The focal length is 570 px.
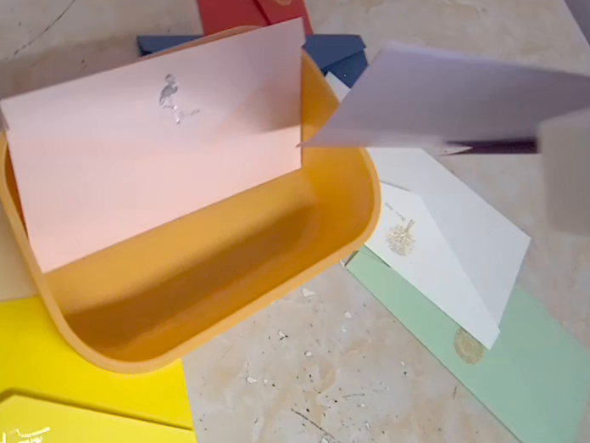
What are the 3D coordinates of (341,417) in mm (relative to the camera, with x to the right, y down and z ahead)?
(26, 127, 430)

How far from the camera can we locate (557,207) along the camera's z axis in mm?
179

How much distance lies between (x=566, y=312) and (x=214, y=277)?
33.5 cm

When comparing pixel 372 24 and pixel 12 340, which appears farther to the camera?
pixel 372 24

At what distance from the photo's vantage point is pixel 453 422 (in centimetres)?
48.1

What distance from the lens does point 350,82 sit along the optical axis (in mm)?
530

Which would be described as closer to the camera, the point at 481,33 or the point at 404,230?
the point at 404,230

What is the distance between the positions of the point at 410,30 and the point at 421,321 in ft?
0.890

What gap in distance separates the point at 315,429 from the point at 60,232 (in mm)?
216

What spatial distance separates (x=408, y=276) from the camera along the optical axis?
19.53 inches

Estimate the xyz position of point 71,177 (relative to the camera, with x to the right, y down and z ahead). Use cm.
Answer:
(-13.2, -2.4, 31.7)

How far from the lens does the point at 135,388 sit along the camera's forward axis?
353 millimetres

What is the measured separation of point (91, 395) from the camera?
0.337 meters

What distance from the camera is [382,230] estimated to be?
0.491 meters

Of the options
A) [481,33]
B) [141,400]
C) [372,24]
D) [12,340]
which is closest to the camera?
[12,340]

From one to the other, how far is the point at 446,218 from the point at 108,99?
31.3 centimetres

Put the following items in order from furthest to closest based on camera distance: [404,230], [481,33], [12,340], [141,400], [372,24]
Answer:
[481,33] → [372,24] → [404,230] → [141,400] → [12,340]

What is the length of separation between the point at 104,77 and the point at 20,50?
114mm

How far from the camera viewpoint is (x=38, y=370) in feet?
1.062

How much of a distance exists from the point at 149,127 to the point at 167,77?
0.032 meters

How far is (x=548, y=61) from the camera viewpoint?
69.3cm

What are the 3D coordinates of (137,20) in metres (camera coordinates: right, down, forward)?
(-0.126, -0.152, 0.436)

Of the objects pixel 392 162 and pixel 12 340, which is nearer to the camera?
pixel 12 340
